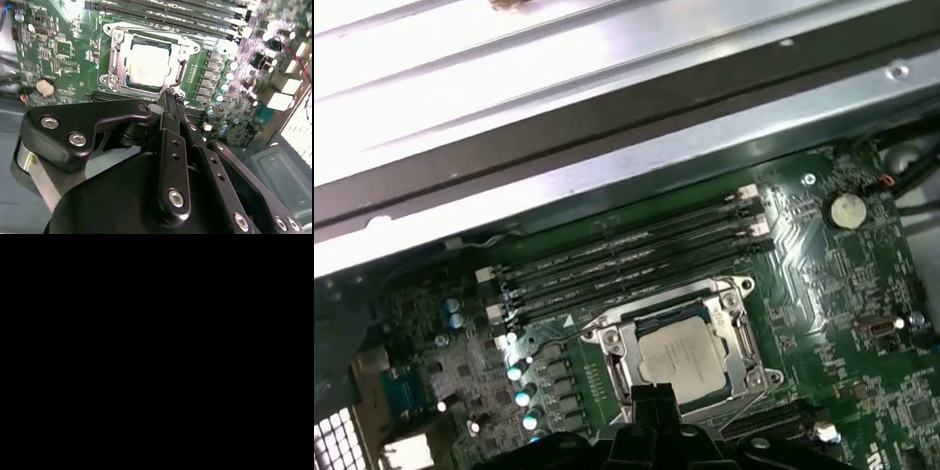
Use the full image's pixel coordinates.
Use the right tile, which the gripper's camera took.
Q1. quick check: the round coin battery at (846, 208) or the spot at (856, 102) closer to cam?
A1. spot at (856, 102)

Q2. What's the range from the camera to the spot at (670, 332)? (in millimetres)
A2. 226

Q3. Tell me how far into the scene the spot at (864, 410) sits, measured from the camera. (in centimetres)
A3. 23.2

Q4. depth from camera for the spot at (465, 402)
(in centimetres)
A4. 23.5

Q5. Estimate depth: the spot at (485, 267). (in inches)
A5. 8.6

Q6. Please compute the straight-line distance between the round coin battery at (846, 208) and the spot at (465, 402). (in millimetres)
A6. 242

